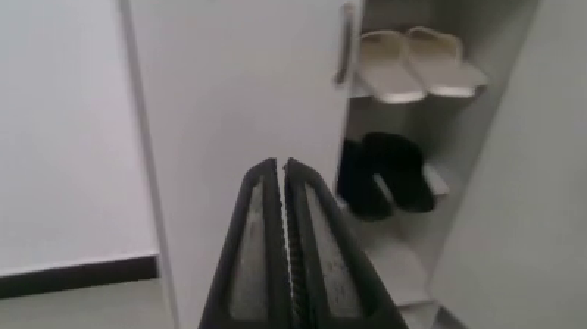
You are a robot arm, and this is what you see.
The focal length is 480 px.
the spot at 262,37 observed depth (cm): 47.2
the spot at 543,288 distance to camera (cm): 66.4
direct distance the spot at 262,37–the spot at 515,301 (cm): 52.2
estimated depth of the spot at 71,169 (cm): 78.9
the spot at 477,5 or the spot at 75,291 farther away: spot at 75,291
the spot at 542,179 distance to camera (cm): 62.3
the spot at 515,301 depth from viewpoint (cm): 70.5
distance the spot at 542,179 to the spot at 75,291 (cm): 84.8
